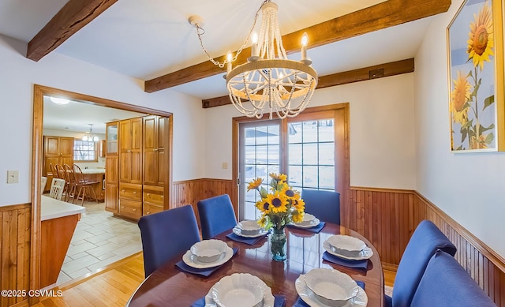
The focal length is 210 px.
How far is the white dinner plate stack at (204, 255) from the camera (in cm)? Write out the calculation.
Opposite edges: (182, 257), (232, 250)
Actual span ≈ 29.5 cm
Apparent span = √((232 - 182)² + (257 - 250)²) = 50 px
Distance = focal length · actual span / apparent span = 210 · 29.5 / 50 = 123.9 cm
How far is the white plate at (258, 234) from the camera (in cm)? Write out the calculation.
Opposite edges: (232, 231), (266, 234)
Actual span ≈ 25.9 cm
Apparent span = √((266 - 232)² + (234 - 231)²) = 34 px
Distance = focal length · actual span / apparent span = 210 · 25.9 / 34 = 160.0 cm
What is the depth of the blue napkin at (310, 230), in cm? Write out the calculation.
Opposite edges: (287, 227), (325, 223)
Actual span ≈ 31.3 cm
Apparent span = √((325 - 287)² + (227 - 223)²) = 38 px
Distance = focal length · actual span / apparent span = 210 · 31.3 / 38 = 173.0 cm
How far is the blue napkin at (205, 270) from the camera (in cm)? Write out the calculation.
Opposite edges: (175, 265), (237, 251)
Actual span ≈ 33.0 cm
Apparent span = √((237 - 175)² + (265 - 251)²) = 64 px
Distance = focal length · actual span / apparent span = 210 · 33.0 / 64 = 108.3 cm
